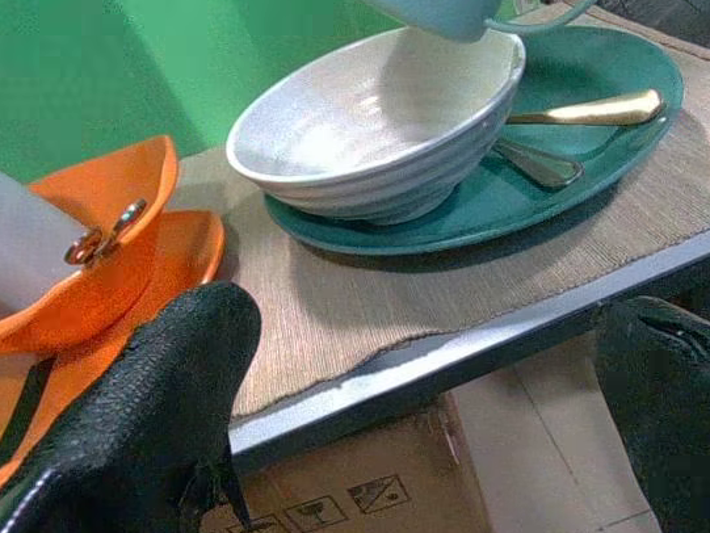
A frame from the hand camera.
1. The gold spoon @ (585, 112) vs the point at (138, 265), which is nearer the lens? Return JSON.
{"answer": "gold spoon @ (585, 112)"}
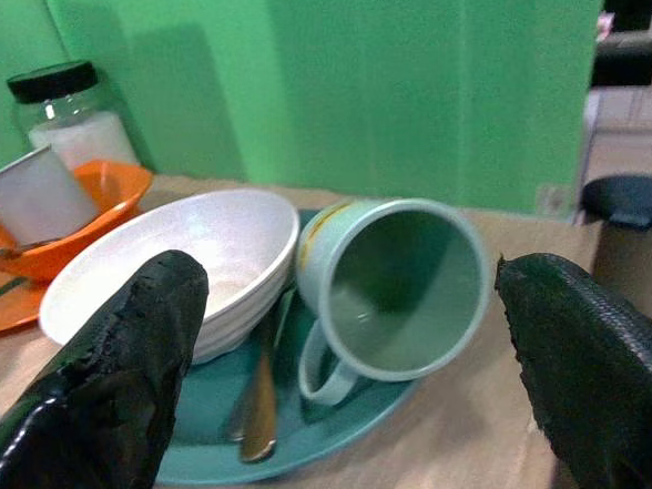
2. The point at (460, 17) vs the point at (433, 369), which is nearer the lens? Return JSON.
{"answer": "point at (433, 369)"}
